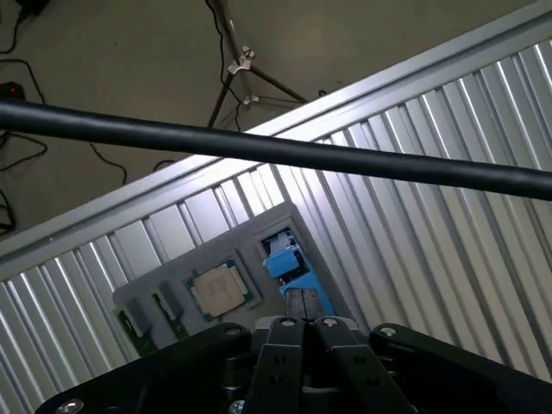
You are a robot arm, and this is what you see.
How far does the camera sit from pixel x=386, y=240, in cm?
33.8 cm.

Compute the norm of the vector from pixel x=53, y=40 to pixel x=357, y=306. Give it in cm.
142.8 cm.

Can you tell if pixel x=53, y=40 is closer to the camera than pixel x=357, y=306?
No.

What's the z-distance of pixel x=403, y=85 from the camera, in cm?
33.3 cm.

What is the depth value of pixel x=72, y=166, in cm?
120.4 cm.

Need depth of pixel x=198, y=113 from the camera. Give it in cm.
119.6 cm.

